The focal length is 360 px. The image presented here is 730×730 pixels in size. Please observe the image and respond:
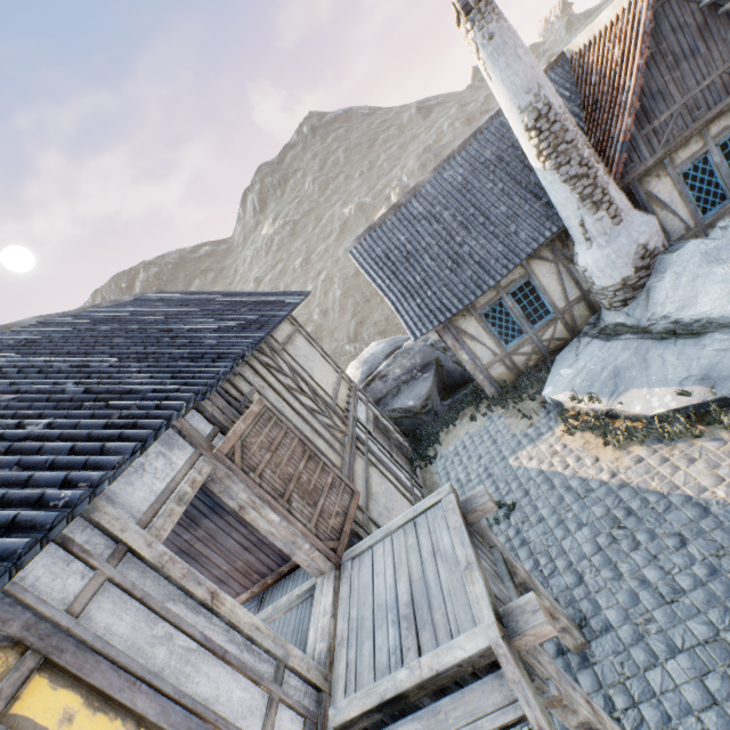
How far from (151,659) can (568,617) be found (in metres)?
5.05

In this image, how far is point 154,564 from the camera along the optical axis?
2.94m

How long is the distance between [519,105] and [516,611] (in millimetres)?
8772

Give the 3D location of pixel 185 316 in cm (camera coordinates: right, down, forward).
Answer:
(-368, -99, 748)

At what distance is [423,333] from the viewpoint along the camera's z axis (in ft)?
31.7

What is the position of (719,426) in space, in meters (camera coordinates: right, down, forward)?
(5.76, 0.99, 5.93)

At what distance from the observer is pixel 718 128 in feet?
25.9

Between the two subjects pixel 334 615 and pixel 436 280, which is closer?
pixel 334 615

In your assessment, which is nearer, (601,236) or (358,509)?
(358,509)

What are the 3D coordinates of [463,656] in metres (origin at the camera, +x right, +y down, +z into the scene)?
(0.77, 2.26, 2.83)

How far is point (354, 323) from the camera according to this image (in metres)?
41.4

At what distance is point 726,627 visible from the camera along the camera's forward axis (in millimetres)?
4195

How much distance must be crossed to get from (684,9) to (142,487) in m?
12.1

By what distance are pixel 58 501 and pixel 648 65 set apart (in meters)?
11.5

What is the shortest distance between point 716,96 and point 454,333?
719 cm

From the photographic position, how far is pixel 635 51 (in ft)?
23.8

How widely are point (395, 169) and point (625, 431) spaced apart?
241ft

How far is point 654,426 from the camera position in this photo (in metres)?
6.52

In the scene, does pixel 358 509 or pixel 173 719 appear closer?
pixel 173 719

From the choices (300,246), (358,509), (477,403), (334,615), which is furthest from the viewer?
(300,246)

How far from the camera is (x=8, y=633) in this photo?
2086 millimetres

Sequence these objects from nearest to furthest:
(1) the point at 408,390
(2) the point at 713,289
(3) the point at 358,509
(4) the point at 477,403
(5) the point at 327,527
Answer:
(5) the point at 327,527 → (3) the point at 358,509 → (2) the point at 713,289 → (4) the point at 477,403 → (1) the point at 408,390

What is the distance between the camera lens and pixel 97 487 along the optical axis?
2.40 meters
